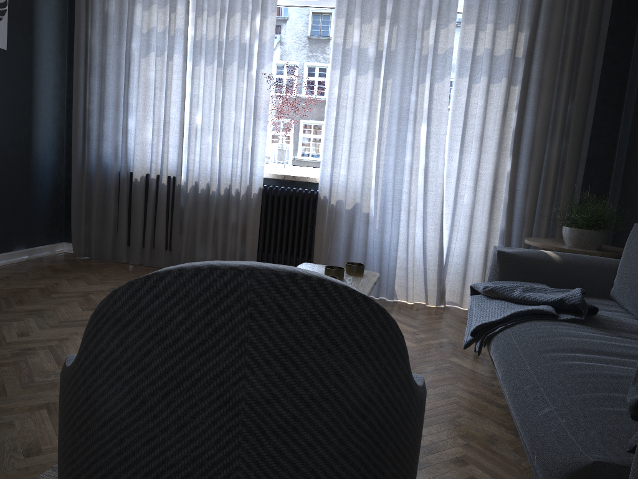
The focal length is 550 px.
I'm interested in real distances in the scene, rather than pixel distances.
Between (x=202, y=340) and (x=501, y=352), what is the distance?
1.60m

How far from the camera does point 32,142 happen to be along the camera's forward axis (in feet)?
14.0

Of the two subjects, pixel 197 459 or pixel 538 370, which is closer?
pixel 197 459

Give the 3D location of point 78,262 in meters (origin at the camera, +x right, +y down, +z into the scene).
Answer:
(-1.91, 0.11, 4.40)

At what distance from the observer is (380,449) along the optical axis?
793 mm

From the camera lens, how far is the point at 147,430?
710 mm

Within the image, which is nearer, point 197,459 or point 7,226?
point 197,459

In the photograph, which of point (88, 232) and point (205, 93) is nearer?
point (205, 93)

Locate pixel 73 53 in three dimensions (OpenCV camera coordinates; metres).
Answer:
(-2.02, -1.60, 4.54)

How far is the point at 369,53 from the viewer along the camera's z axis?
3.92 metres

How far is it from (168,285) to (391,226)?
344 centimetres

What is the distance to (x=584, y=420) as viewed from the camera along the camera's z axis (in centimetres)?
131

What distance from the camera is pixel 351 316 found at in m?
0.68

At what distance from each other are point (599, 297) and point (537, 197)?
4.13 ft

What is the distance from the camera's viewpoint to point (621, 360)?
1.73 meters

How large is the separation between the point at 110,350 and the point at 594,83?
386 centimetres

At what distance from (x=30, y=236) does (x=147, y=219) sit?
3.05 feet

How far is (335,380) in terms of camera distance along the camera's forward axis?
70 centimetres

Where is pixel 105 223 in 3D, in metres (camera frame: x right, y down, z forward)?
(-1.73, -0.20, 4.47)

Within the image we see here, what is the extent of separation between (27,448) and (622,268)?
7.96 ft

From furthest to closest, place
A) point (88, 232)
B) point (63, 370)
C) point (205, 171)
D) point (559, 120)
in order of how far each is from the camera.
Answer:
point (88, 232) → point (205, 171) → point (559, 120) → point (63, 370)

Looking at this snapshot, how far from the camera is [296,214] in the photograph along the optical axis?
4.20 meters

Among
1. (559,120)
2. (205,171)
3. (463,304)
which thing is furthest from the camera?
(205,171)
